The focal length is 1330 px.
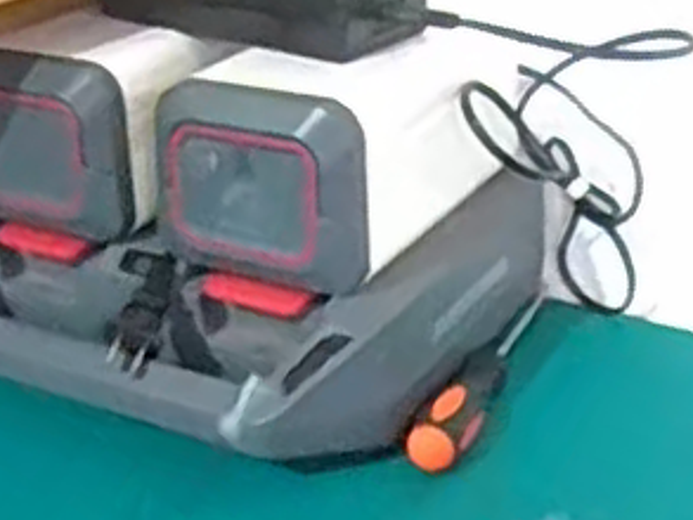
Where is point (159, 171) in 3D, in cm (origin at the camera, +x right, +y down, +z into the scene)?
(-9.0, -4.3, 63.1)

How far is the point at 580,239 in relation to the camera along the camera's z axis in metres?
0.752

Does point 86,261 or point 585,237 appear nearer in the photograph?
point 86,261

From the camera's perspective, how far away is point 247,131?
0.596 m

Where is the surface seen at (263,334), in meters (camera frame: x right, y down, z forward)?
(-0.041, 0.036, 0.649)

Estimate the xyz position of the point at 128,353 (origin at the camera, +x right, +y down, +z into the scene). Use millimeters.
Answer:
(-102, 44, 623)

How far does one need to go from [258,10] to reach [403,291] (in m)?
0.215

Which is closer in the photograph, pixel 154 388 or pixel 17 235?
pixel 154 388

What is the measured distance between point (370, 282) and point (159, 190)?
0.113 m

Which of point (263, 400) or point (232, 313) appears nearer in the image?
point (263, 400)

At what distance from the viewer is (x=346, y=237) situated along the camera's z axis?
1.962 ft

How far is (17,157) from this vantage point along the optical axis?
0.660m

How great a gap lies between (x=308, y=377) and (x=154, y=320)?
8.4 centimetres

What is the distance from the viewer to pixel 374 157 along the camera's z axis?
23.30 inches

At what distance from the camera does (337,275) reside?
60.4cm

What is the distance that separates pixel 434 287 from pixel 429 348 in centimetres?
3.0

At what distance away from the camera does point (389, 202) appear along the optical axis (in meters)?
0.617

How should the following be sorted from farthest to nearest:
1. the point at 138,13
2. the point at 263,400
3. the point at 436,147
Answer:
the point at 138,13 > the point at 436,147 > the point at 263,400

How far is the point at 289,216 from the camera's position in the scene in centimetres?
59.3

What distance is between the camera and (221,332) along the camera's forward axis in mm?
654

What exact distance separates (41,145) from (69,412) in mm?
143

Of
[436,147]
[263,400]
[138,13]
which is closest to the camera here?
[263,400]
